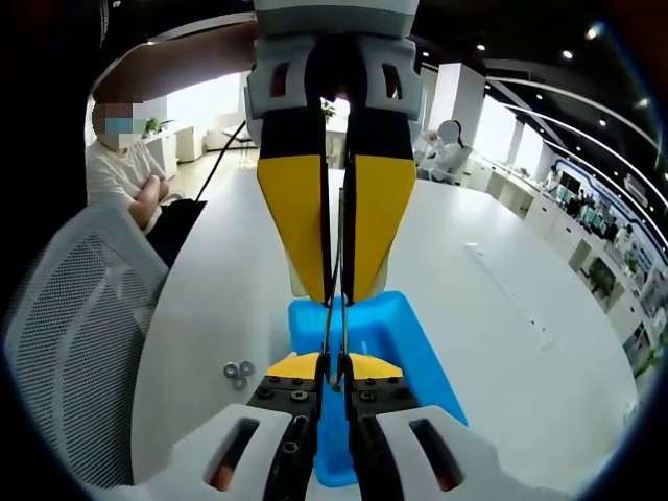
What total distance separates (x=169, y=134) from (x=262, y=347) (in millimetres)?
3658

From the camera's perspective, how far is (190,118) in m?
2.94

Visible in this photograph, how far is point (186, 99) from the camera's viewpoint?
2673 mm

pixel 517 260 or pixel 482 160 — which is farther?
pixel 482 160

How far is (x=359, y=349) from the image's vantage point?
0.22 meters

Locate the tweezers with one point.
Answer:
[342,313]

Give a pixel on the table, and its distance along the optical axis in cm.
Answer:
[204, 291], 25.2 cm

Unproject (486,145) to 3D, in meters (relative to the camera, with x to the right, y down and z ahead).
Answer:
(3.102, -2.258, 3.375)

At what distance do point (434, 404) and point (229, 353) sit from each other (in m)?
0.21

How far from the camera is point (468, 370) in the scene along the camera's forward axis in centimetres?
20.7

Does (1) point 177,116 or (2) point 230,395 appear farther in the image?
(1) point 177,116

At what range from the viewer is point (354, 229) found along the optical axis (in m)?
0.07

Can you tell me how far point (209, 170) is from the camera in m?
2.74

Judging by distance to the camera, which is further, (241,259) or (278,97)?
(241,259)

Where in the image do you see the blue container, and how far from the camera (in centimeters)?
(405, 337), 21.0 centimeters

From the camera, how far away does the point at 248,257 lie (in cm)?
32.0

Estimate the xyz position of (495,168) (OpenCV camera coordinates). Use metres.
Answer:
(2.191, -1.192, 2.307)

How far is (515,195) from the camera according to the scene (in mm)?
2213

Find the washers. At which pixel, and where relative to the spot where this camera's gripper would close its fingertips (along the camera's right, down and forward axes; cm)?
[238, 371], offset (-10.2, 5.5, 5.7)

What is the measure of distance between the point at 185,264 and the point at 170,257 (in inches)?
18.47

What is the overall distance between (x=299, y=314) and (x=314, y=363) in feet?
0.35
